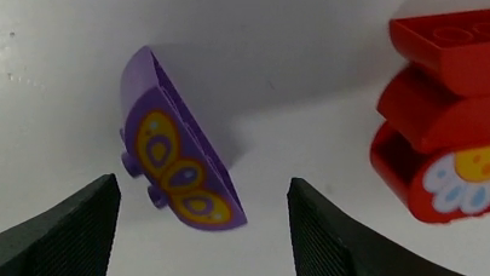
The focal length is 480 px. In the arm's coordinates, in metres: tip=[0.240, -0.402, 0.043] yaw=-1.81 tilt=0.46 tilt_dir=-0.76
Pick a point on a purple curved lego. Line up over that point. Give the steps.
Purple curved lego: pixel (201, 196)
Where the gripper would land: (200, 182)
Offset right in the image: about 0.000 m
Offset up in the image: about -0.006 m
Image right, in the arm's axes = (cos(yaw), sin(yaw)) = (cos(-1.81), sin(-1.81)) = (-0.237, -0.972)
Image up, in the arm's axes = (-sin(yaw), cos(yaw)) = (0.972, -0.237)
Move = offset right * image right + offset up * image up = 0.000 * (-0.237, -0.972) + (-0.006) * (0.972, -0.237) = (-0.006, 0.001) m
Goal = tip + move = (0.240, -0.402) + (-0.006, 0.001) = (0.234, -0.401) m
Distance to move = sqrt((-0.006)^2 + 0.001^2) = 0.006 m
Lined up before the move (within 0.02 m)? 0.006 < 0.02, so yes
